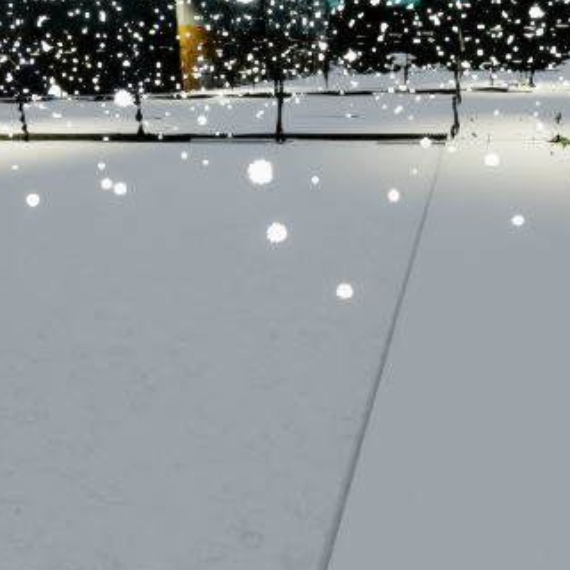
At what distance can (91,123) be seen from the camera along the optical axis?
24253mm

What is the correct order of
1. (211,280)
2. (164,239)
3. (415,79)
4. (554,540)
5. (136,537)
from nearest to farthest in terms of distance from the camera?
(554,540) < (136,537) < (211,280) < (164,239) < (415,79)

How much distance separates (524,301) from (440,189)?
5074 mm

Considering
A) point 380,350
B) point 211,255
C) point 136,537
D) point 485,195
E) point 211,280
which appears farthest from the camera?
point 485,195

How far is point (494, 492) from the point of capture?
3467mm

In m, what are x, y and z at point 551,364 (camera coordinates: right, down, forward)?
(2.16, 0.63, 4.76)

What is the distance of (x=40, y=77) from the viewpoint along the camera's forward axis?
4724cm

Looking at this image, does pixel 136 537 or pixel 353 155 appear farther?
pixel 353 155

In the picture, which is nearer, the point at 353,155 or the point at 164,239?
the point at 164,239

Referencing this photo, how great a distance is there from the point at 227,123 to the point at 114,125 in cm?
494

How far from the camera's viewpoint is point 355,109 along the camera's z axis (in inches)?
1111

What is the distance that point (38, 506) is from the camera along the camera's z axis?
363cm

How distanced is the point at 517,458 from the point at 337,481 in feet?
3.77

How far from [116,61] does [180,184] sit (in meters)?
37.6

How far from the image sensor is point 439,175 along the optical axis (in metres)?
11.7

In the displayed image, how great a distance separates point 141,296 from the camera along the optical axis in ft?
22.0

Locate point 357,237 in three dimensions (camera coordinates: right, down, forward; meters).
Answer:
(1.07, -0.73, 8.54)

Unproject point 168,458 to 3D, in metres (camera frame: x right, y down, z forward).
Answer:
(-0.82, 1.20, 4.03)

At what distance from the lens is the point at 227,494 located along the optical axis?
3.72 metres

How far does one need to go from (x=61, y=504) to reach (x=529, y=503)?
2824mm

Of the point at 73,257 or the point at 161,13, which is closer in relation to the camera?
the point at 73,257

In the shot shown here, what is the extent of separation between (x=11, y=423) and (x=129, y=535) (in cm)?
166

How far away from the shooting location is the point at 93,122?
2498cm
